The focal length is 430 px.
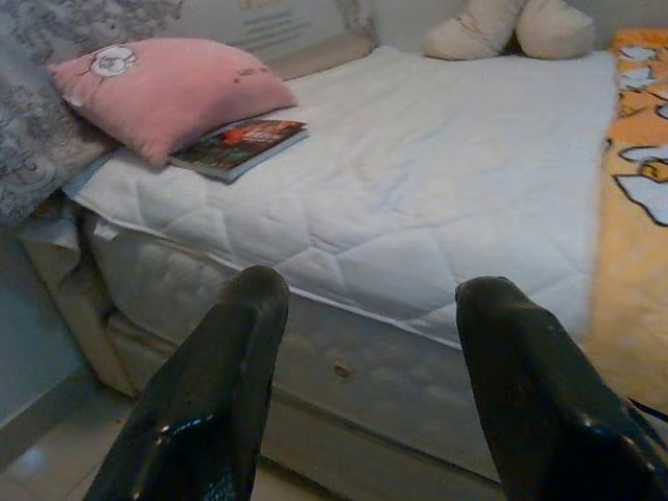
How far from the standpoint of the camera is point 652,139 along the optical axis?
1.853 feet

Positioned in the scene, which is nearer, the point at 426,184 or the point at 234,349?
the point at 234,349

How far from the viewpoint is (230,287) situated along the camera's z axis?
8.9 centimetres

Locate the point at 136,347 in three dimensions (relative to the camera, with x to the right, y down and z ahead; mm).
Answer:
(-389, 182, 814)

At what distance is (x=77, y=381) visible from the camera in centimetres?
97.2

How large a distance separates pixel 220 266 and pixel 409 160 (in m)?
0.31

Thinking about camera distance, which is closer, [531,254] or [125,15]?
[531,254]

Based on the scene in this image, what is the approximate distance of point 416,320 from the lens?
1.451ft

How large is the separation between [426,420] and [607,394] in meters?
0.48

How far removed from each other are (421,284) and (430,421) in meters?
0.17

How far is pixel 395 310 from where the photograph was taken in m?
0.45

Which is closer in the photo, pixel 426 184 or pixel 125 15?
pixel 426 184

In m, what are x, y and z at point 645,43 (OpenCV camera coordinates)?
(0.810, -0.553, 1.111)

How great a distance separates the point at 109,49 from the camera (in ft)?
2.36

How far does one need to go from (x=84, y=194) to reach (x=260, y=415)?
0.73 metres

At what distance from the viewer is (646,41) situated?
1.12 metres

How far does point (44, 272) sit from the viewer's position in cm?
77.4
